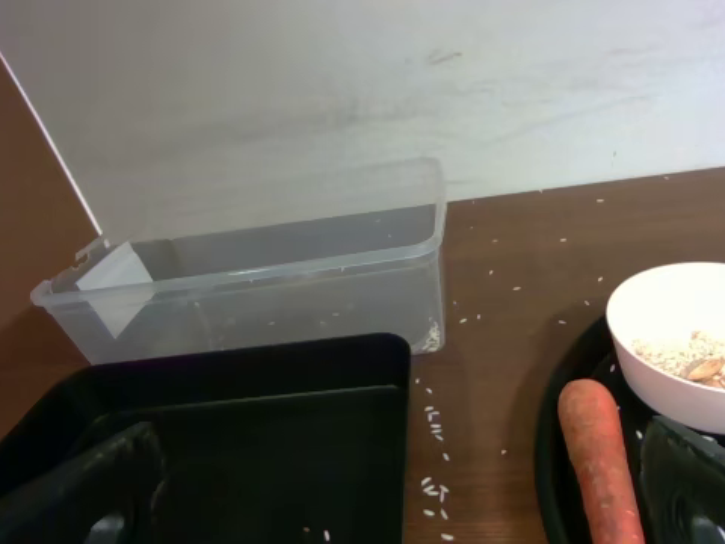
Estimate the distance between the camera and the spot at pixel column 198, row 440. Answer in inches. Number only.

13.7

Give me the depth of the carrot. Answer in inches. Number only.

9.1

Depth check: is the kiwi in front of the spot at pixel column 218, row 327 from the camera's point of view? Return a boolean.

not visible

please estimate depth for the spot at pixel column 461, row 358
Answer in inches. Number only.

14.0

